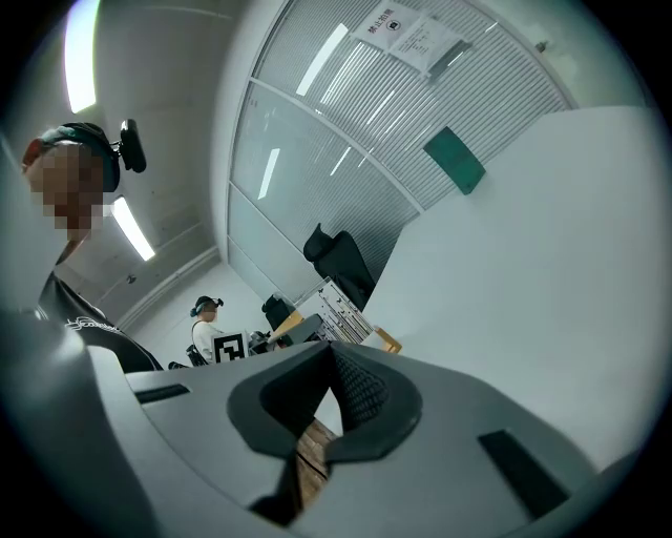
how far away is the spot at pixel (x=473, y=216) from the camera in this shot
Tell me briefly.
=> Roughly 36.8 centimeters from the viewpoint.
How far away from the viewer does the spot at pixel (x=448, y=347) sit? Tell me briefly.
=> 18.9 centimeters.
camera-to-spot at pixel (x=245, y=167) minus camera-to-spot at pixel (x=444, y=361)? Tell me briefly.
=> That's about 114.5 centimeters.
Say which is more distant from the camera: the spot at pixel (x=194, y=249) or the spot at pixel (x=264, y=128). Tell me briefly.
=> The spot at pixel (x=194, y=249) is the farther one.
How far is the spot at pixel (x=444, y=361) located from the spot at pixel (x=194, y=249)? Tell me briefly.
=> They're about 415.7 centimeters apart.
